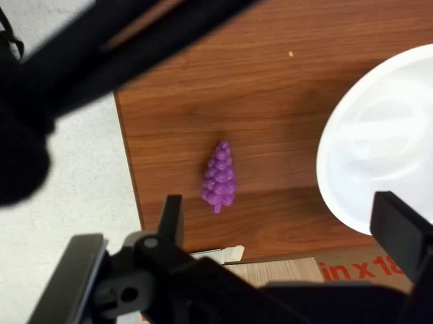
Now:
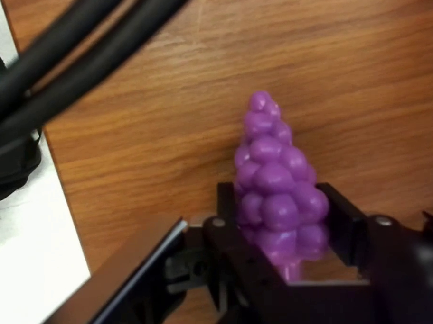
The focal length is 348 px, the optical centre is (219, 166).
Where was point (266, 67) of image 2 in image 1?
[229, 131]
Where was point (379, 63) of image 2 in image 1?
[274, 136]
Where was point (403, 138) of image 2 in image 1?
[279, 164]
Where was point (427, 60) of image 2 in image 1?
[293, 137]
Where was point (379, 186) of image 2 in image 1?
[267, 181]
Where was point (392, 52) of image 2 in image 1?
[280, 132]
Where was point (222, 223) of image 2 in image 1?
on the gripper
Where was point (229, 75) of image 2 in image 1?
[214, 132]
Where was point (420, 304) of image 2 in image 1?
on the gripper
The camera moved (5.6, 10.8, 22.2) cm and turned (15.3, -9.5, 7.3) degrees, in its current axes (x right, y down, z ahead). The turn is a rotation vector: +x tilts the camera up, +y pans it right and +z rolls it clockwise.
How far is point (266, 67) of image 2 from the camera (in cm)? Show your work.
In image 1: (229, 131)
Lens distortion: small
With the camera's turn undone = (229, 131) rotated by (-15.3, 9.5, -7.3) degrees = (289, 220)
Shift in y = 220 - 67 = 153 px
Pixels from centre = 220 - 166 = 54 px
Depth = (focal length * move down - pixels from centre * move ahead) / shift = (348 * 10.8 - 54 * 22.2) / 153 = (3758.4 - 1198.8) / 153 = 2559.6 / 153 = 16.7 cm
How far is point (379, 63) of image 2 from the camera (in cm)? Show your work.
In image 1: (274, 136)
Lens distortion: small
With the camera's turn undone = (274, 136) rotated by (-15.3, 9.5, -7.3) degrees = (338, 219)
Shift in y = 219 - 63 = 156 px
Pixels from centre = 219 - 166 = 53 px
Depth = (focal length * move down - pixels from centre * move ahead) / shift = (348 * 10.8 - 53 * 22.2) / 156 = (3758.4 - 1176.6) / 156 = 2581.8 / 156 = 16.6 cm
